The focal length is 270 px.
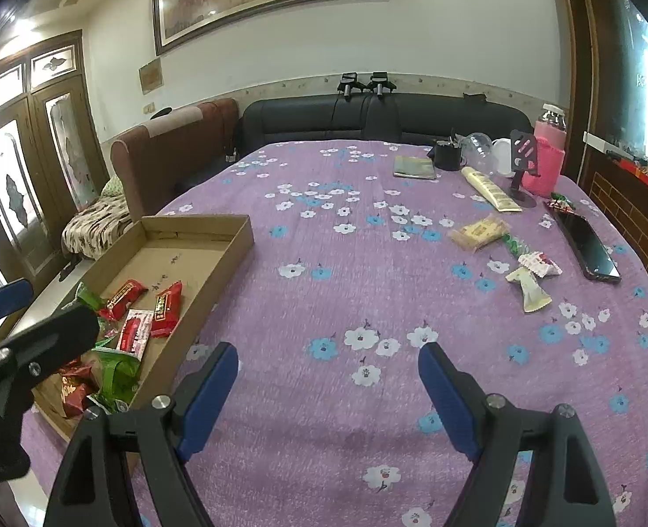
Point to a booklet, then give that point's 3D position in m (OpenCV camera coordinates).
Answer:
[414,168], at (0.174, -0.184, 0.477)

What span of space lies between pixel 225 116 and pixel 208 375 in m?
1.87

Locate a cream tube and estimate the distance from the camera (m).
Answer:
[491, 190], 0.364 m

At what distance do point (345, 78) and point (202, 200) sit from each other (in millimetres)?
1333

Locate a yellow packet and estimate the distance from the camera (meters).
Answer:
(478, 234), 0.285 meters

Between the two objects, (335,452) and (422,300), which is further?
(422,300)

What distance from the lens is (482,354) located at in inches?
6.94

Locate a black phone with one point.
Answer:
[588, 247]

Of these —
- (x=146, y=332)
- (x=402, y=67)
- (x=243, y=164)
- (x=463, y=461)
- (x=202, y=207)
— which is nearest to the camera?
(x=463, y=461)

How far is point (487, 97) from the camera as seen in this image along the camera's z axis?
117.6 cm

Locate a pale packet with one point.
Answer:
(529,291)

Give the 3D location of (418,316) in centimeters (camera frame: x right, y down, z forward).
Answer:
(8.0, 4.4, 21.5)

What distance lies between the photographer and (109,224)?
1357 millimetres

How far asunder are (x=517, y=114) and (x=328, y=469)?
173.1cm

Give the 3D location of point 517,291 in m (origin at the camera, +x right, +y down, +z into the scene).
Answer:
(0.196, 0.026, 0.221)

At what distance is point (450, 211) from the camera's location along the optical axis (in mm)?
347

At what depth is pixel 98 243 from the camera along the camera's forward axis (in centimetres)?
139.7

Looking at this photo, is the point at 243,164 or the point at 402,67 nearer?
the point at 243,164

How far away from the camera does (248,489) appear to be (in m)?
0.12

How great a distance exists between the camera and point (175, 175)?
1264mm

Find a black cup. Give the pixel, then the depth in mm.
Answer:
[447, 155], 468 mm

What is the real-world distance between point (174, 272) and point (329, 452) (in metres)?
0.26

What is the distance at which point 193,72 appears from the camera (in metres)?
1.54
